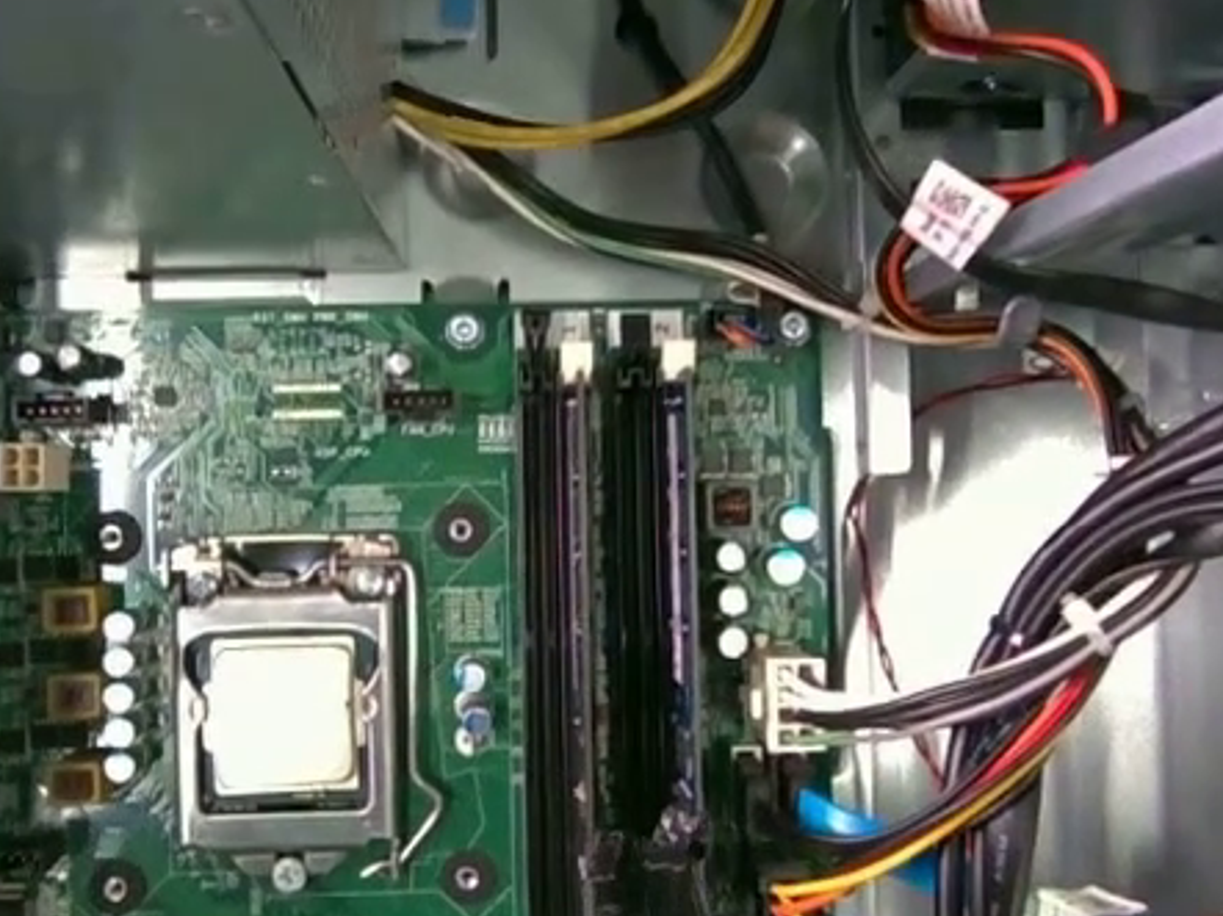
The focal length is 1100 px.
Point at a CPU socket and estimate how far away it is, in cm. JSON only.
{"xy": [291, 629], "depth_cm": 23.2}
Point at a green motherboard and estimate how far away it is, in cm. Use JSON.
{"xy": [89, 837], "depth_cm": 23.3}
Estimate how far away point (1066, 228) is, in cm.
15.8
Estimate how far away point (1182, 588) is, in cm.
18.7
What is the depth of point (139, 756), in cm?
23.1
